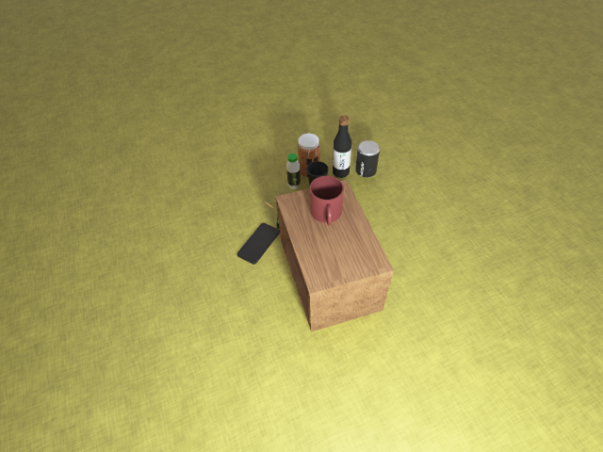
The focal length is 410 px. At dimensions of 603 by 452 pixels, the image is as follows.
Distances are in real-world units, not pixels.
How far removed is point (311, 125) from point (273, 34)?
753 mm

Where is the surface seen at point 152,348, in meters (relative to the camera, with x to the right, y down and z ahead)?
(-0.391, 0.322, 1.083)

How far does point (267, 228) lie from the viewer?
1.308 m

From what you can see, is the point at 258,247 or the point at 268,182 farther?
the point at 268,182

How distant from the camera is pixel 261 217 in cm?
134.6

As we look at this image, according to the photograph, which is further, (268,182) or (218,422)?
(268,182)

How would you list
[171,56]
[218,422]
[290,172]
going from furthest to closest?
[171,56] > [290,172] > [218,422]

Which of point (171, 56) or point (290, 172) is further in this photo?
point (171, 56)

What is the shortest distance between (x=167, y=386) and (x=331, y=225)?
1.873 ft

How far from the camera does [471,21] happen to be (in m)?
2.102

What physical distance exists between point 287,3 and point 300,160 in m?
1.349

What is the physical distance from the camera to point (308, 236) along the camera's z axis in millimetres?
1034

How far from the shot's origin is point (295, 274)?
119.2 cm

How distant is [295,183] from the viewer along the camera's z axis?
1398mm

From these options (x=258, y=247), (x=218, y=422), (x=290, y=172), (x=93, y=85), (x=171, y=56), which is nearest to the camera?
(x=218, y=422)

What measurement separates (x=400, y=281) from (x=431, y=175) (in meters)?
0.451

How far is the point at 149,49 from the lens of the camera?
2033 mm

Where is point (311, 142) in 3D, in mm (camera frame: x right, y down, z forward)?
(32, -273, 1353)

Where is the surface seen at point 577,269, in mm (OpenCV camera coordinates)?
(792, 126, 1189)

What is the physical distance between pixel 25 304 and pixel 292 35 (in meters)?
1.656

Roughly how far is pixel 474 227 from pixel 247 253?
71.1cm

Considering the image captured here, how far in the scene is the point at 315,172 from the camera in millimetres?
1396

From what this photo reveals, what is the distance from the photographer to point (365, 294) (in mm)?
1019
